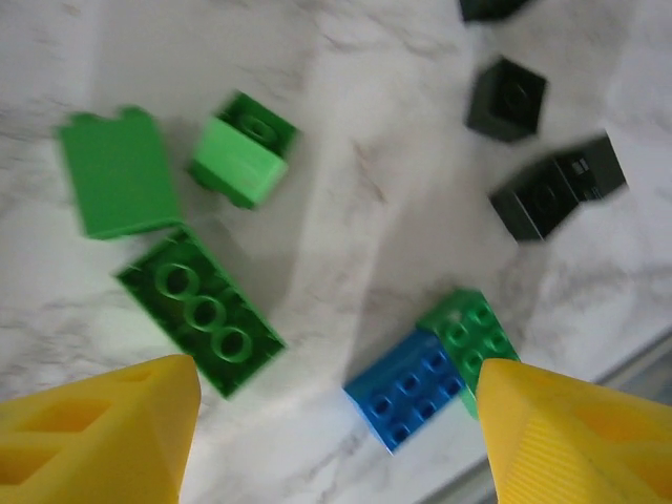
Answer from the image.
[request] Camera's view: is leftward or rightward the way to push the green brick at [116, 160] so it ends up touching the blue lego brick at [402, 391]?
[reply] Rightward
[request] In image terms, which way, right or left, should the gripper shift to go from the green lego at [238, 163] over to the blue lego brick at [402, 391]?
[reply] Right
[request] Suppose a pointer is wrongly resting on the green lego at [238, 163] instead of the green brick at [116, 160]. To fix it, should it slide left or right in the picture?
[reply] Left
